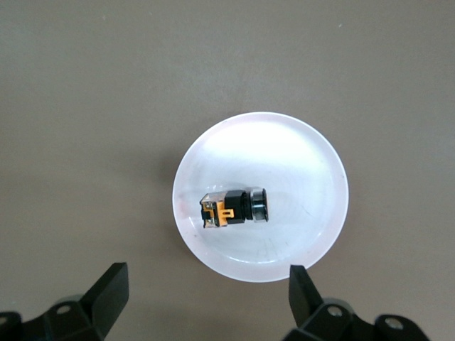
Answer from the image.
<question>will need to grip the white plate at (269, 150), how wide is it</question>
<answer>Roughly 18.6 centimeters.</answer>
